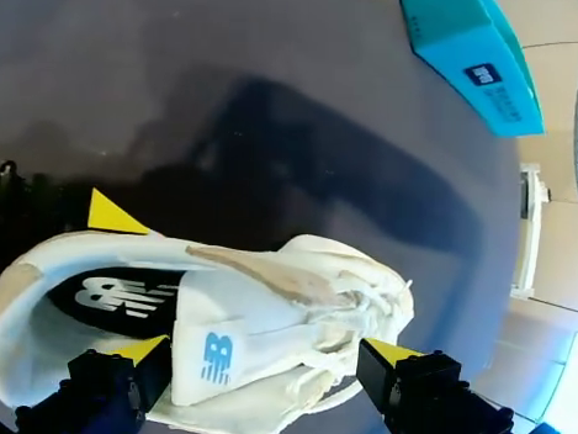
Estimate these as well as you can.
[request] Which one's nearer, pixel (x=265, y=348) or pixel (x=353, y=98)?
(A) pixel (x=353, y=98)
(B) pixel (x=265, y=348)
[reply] B
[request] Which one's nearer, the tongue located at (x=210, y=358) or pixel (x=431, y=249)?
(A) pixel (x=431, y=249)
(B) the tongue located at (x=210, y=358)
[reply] B
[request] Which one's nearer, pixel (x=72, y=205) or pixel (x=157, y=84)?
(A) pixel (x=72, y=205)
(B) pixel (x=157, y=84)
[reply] A
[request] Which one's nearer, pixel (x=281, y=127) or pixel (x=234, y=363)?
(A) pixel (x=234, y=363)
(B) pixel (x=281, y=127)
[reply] A
